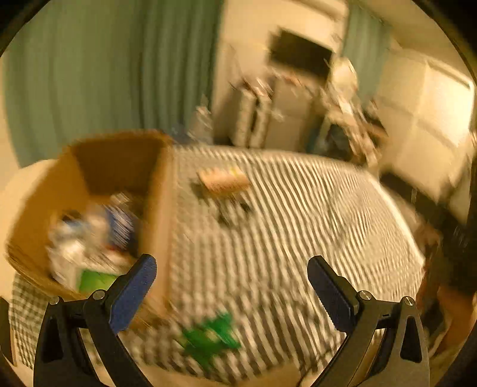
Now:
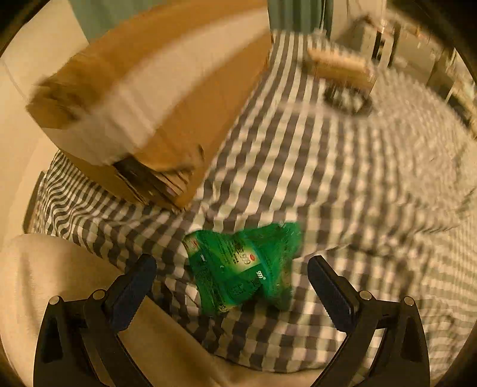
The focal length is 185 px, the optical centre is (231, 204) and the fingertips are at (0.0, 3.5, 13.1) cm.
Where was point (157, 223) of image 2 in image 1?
[153, 336]
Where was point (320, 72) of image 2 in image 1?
[209, 193]
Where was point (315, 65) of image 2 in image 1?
[205, 188]
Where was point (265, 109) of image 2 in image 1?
[181, 244]
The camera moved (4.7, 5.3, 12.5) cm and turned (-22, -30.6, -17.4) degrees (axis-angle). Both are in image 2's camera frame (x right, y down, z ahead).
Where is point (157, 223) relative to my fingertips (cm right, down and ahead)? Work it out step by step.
Match in image 1: (153, 336)
Lens distortion: too large to triangulate
Estimated depth ≈ 15.5 cm
Right of the camera ≈ -6.6 cm
Down from the camera ≈ 1.7 cm
Offset = (right, down, depth) - fingertips = (-6.6, 1.7, 15.5) - (0.0, 3.5, 13.1) = (-6.6, -1.8, 2.4) cm
Would closing now pinch that exact spot? no
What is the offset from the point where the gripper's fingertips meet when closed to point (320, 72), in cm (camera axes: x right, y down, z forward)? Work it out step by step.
Match in image 1: (209, 193)
Lens distortion: too large to triangulate
Estimated depth ≈ 19.0 cm
Right of the camera ≈ 12.9 cm
Down from the camera ≈ -18.9 cm
Offset = (right, down, depth) - fingertips = (12.9, -18.9, 19.0) - (0.0, 3.5, 13.1) = (12.9, -22.4, 5.9) cm
Would closing now pinch that exact spot? no
